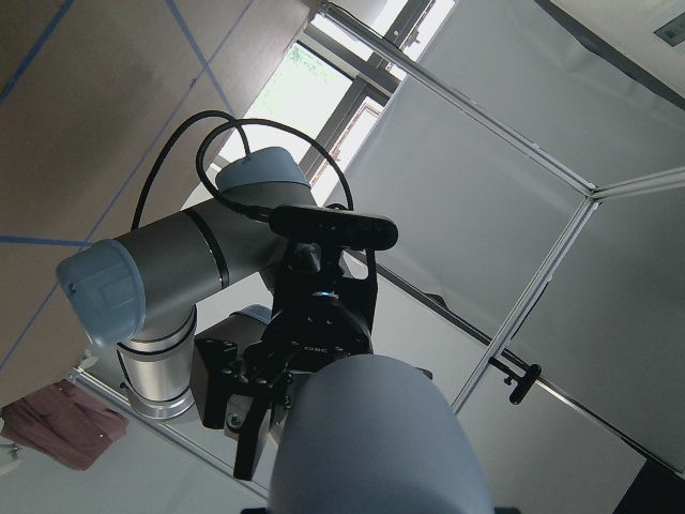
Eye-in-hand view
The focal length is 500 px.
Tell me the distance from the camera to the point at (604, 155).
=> Roughly 2.76 m.
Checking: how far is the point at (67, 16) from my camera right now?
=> The camera is 0.53 m from the point at (67, 16).
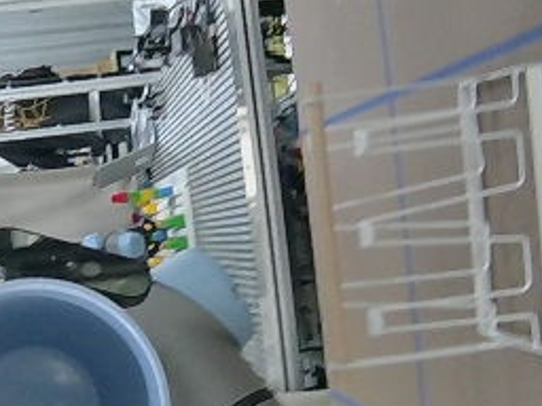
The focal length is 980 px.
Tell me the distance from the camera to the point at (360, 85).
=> Roughly 1.22 m.
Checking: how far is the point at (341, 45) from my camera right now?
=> The camera is 1.28 m from the point at (341, 45).
